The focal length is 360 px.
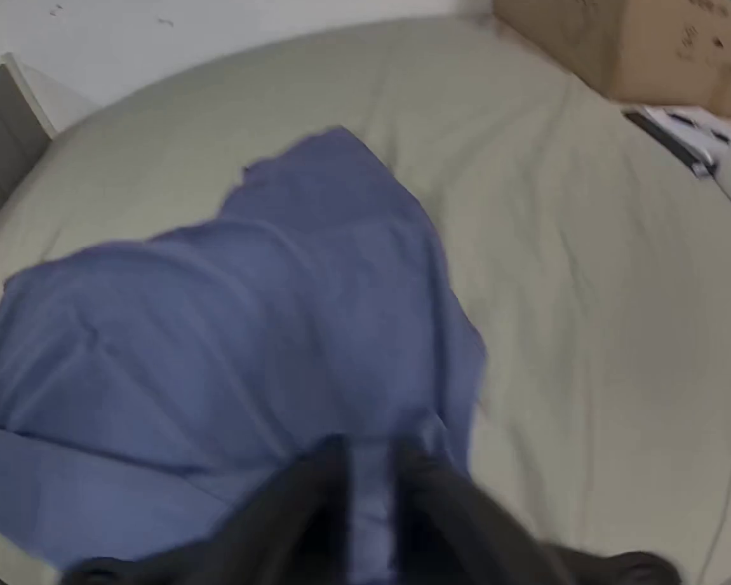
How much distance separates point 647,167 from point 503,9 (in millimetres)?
695

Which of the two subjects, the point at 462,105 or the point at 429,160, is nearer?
the point at 429,160

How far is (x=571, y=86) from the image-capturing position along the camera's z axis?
1.545ft

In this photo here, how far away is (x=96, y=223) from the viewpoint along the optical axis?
0.435 meters

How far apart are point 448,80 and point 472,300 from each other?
1.376 ft

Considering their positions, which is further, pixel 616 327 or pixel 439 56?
pixel 439 56

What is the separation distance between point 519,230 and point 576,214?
2.76 inches

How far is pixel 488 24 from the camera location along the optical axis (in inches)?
28.07

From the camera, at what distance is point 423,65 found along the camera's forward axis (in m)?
0.553

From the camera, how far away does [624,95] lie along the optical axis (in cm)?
43.6

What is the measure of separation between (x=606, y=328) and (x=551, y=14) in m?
0.671

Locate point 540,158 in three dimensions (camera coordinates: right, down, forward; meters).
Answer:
(0.199, -0.152, 0.362)

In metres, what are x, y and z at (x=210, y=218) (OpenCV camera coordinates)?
(-0.174, -0.083, 0.377)

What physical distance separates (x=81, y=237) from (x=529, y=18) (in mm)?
969

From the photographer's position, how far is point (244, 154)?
17.72 inches

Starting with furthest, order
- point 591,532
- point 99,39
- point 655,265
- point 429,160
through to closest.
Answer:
point 99,39 → point 429,160 → point 655,265 → point 591,532

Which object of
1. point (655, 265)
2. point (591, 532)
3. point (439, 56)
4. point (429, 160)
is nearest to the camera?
point (591, 532)

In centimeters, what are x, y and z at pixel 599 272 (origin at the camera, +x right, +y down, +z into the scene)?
(20.1, -1.6, 26.9)

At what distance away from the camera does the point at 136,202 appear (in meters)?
0.439

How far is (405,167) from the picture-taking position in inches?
14.81

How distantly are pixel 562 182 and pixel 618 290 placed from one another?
140mm

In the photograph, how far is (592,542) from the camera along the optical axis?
6.23 inches

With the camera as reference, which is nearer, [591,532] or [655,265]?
[591,532]
